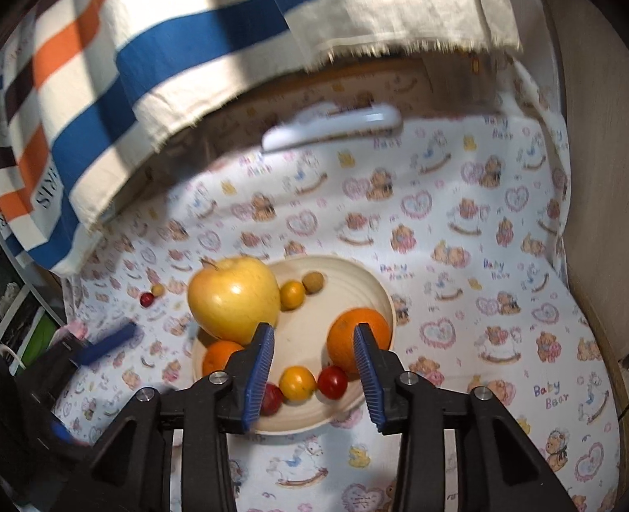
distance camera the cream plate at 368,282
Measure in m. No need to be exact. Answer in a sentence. The distance between the lens and the cream plate at 368,282 is 0.24 m.
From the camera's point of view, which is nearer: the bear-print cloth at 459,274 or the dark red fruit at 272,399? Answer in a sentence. Comparing the bear-print cloth at 459,274 with the dark red fruit at 272,399, the nearer to the camera is the dark red fruit.
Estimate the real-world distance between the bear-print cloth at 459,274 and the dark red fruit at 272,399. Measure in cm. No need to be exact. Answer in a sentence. The bear-print cloth at 459,274 and the dark red fruit at 272,399 are 23 cm apart.
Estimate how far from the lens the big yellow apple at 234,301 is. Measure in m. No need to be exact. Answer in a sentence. Looking through the camera, the big yellow apple at 234,301 is about 0.20 m away.
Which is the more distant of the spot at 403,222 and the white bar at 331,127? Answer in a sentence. Comparing the spot at 403,222 with the white bar at 331,127, the object at greater depth is the spot at 403,222.
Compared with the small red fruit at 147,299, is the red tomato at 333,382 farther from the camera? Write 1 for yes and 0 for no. 0
